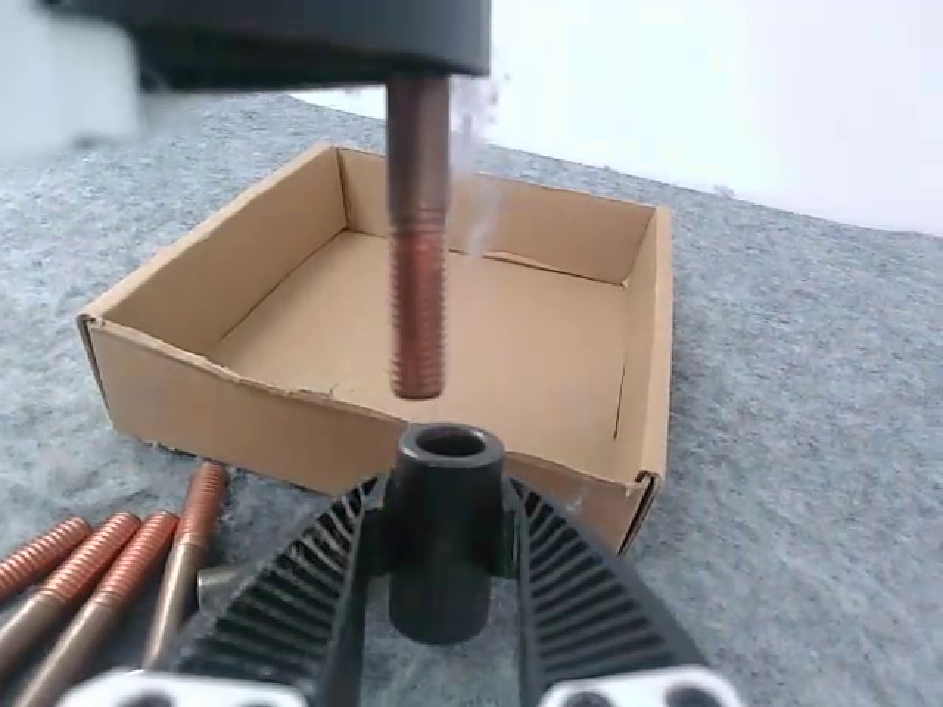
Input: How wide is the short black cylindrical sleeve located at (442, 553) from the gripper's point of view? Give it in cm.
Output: ~1.8 cm
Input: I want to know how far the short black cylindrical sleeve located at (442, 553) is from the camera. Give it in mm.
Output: ~112 mm
